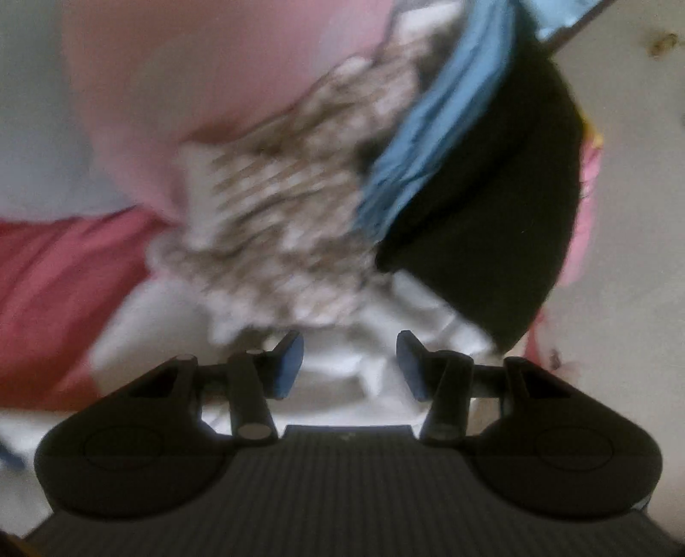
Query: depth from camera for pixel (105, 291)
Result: 0.198 m
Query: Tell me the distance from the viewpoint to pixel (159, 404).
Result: 0.061 m
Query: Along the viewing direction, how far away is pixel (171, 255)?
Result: 0.180 m
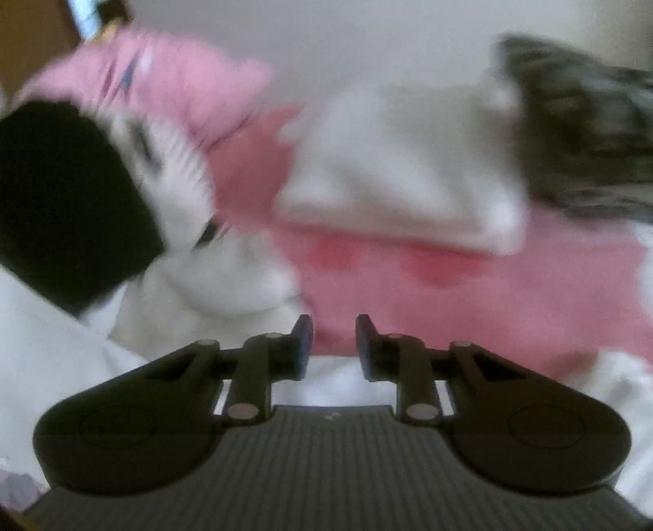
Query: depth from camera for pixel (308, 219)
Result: 0.280 m
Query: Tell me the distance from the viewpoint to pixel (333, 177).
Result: 0.263 m
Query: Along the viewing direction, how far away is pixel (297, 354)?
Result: 0.093 m
